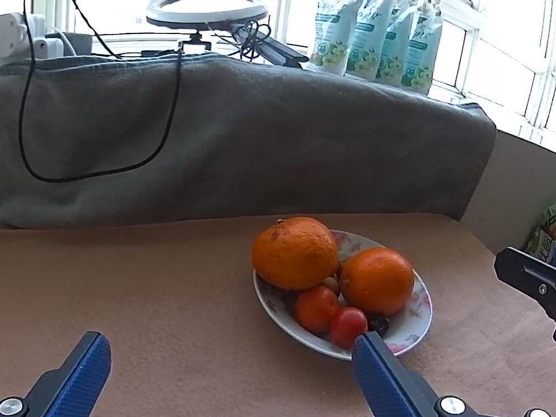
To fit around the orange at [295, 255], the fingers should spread 69 millimetres.
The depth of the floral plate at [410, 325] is 278 millimetres.
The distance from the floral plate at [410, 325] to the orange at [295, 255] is 133 millimetres.
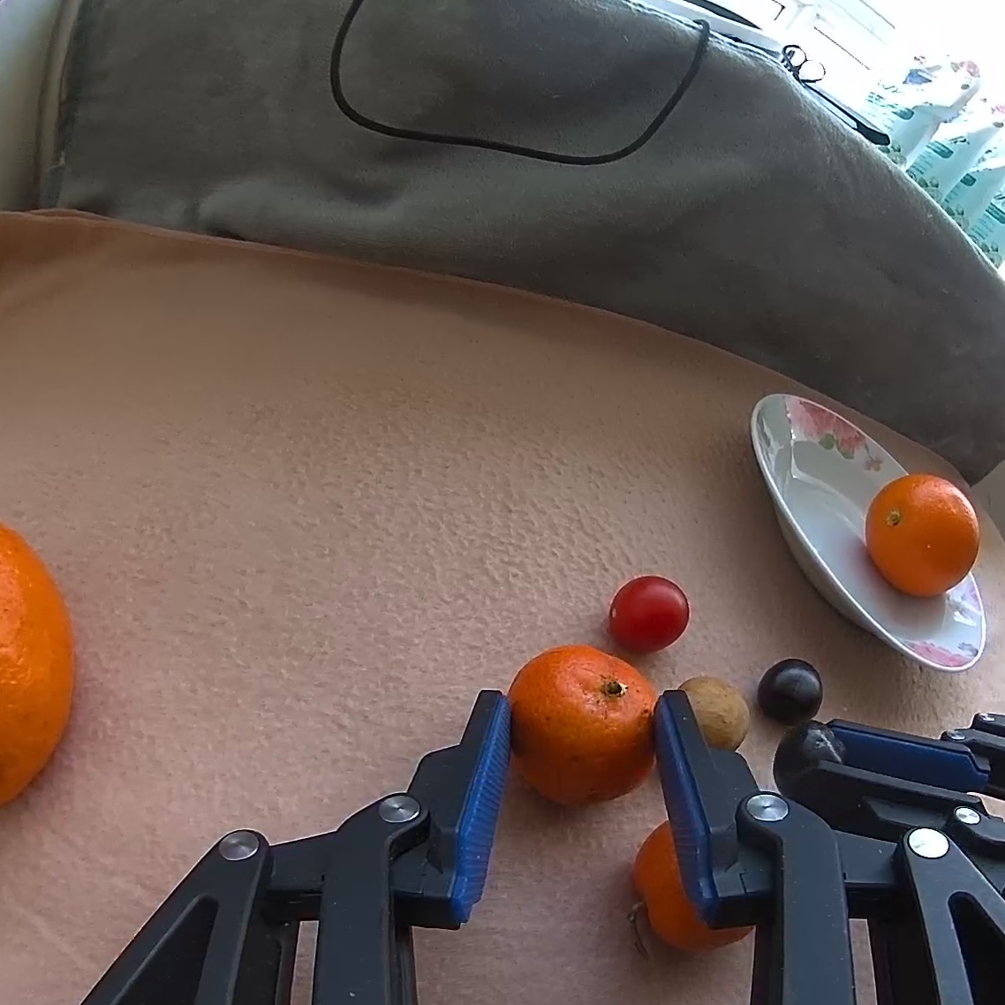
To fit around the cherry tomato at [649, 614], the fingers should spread 25 millimetres.
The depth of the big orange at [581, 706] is 116 millimetres.
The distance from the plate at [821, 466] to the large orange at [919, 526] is 80 millimetres.
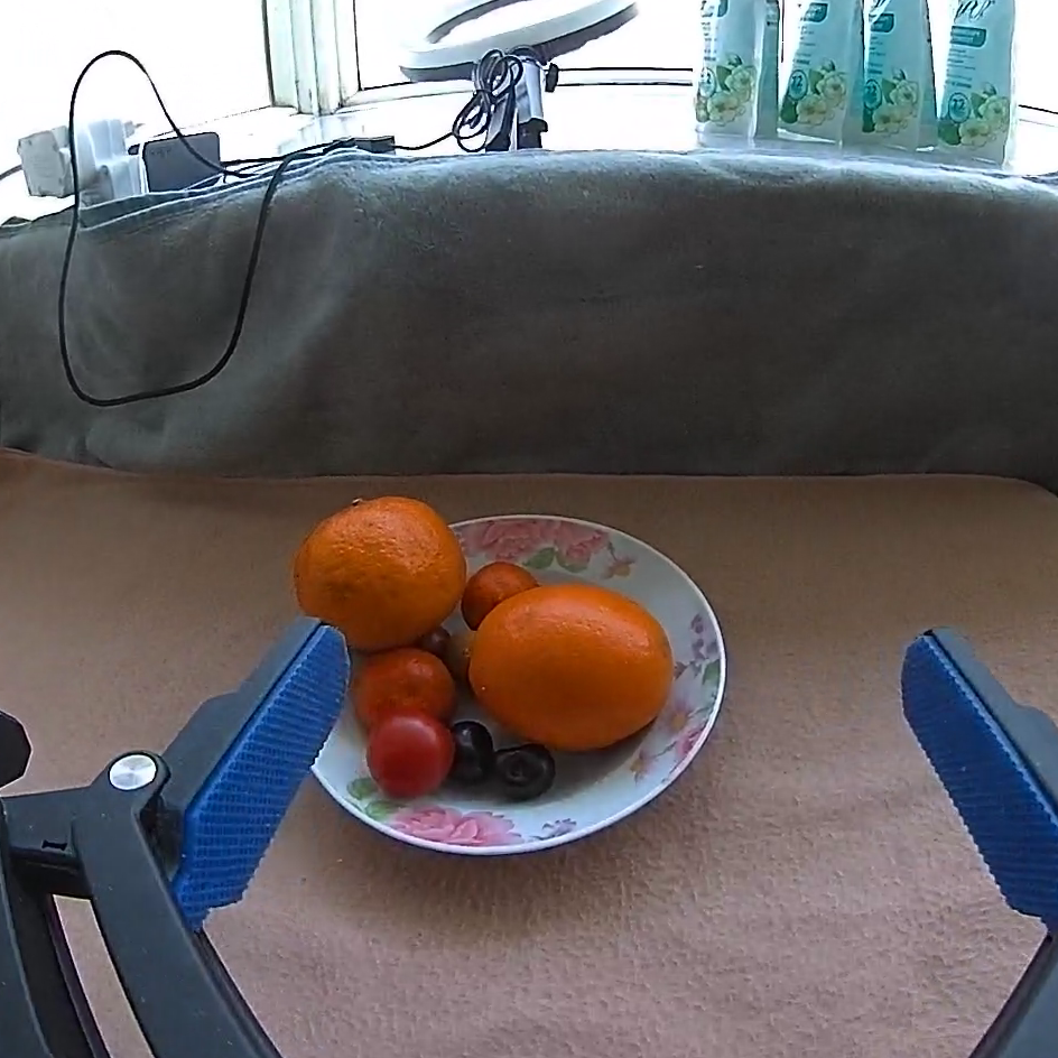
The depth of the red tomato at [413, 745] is 216 millimetres.
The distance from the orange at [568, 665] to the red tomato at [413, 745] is 63 millimetres.
